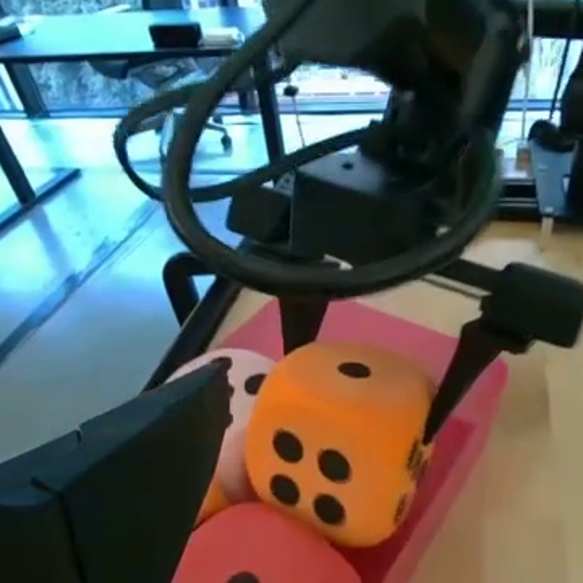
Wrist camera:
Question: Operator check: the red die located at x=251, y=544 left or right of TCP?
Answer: Left.

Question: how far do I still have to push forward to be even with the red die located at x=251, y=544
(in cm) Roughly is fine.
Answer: 9 cm.

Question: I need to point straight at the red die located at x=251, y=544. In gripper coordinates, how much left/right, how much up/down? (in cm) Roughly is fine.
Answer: 6 cm to the left, 13 cm down.

